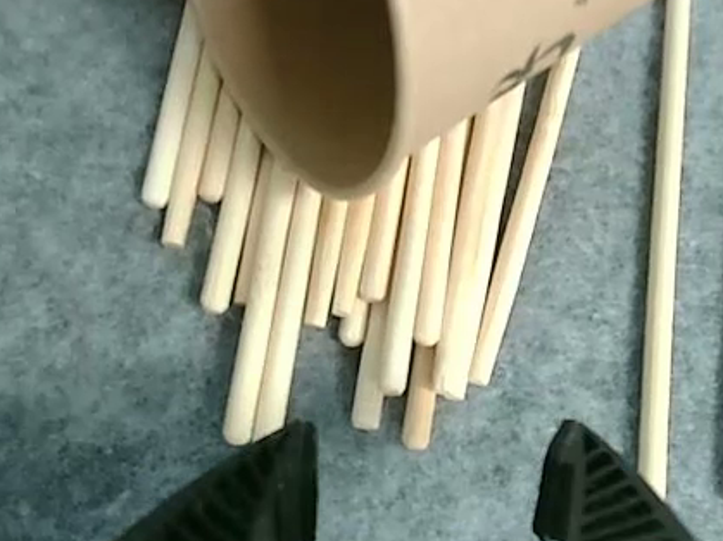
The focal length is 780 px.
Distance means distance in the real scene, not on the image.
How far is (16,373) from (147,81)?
6.9 centimetres

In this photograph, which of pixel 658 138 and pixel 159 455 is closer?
pixel 159 455

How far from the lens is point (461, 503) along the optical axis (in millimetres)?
158

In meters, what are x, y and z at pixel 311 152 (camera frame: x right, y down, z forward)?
(-0.010, -0.023, 0.154)

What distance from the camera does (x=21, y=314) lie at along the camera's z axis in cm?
15.3

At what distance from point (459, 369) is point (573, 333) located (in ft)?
0.11

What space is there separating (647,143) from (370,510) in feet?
0.37

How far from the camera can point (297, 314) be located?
0.514 ft

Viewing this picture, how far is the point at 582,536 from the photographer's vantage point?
95mm

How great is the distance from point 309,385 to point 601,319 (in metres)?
0.07

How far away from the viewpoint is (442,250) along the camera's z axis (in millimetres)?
164

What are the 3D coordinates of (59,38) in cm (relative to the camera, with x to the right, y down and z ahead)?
(-6.6, -5.1, 17.3)

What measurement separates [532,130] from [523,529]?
92mm

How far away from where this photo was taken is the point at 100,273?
159mm

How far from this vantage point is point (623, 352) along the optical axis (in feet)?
0.58

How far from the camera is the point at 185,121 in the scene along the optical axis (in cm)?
16.7

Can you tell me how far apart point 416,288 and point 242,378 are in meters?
0.04

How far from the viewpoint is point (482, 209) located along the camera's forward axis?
17.2cm

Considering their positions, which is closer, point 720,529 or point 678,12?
point 720,529

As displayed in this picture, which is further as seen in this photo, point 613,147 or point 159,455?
point 613,147

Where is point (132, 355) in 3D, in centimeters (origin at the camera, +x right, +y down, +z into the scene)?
(-4.6, 1.7, 15.5)
